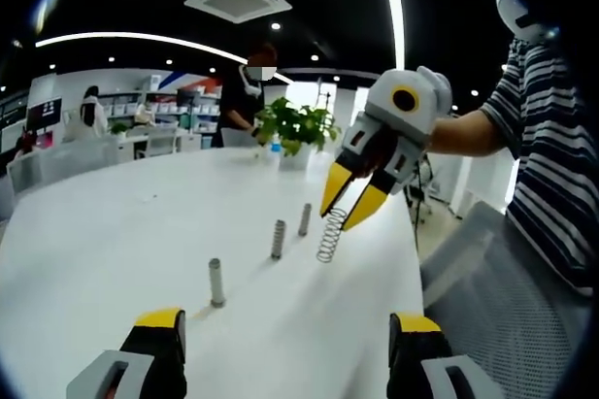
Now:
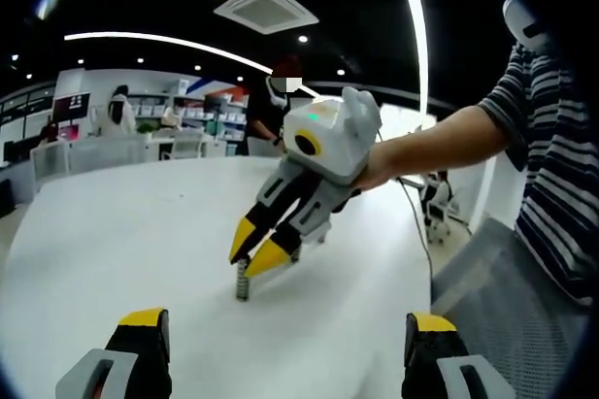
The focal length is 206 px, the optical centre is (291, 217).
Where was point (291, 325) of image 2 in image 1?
[283, 330]
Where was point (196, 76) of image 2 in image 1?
[168, 70]
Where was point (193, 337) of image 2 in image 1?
hidden
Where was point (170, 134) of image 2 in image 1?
[144, 131]
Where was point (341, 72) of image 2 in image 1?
[315, 58]
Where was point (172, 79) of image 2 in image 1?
[143, 75]
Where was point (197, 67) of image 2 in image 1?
[169, 61]
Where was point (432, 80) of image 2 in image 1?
[408, 63]
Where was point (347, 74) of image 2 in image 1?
[321, 59]
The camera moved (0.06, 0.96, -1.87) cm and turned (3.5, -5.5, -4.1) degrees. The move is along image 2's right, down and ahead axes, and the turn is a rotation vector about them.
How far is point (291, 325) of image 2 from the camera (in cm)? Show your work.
Match in image 1: (283, 330)
Lens distortion: too large to triangulate
Estimated depth ≈ 19.5 cm
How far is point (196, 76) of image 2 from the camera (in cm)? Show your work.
Match in image 1: (168, 70)
Lens distortion: too large to triangulate
Estimated depth ≈ 368.7 cm
